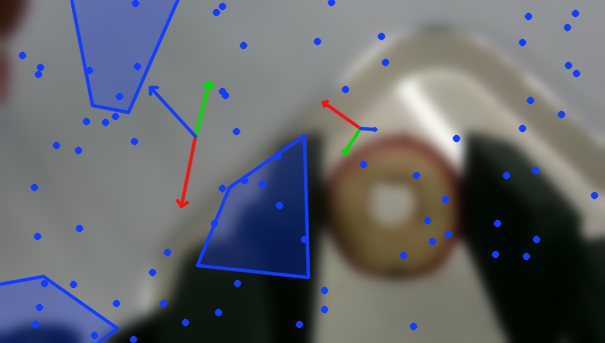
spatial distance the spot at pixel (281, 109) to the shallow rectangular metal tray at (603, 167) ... 115 mm
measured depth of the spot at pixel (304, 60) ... 199 mm
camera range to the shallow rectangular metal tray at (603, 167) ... 142 mm
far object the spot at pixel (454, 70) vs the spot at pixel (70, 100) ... The spot at pixel (70, 100)
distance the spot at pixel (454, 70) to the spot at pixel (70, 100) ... 170 mm
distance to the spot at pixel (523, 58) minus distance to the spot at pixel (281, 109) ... -29 mm
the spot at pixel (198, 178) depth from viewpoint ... 203 mm
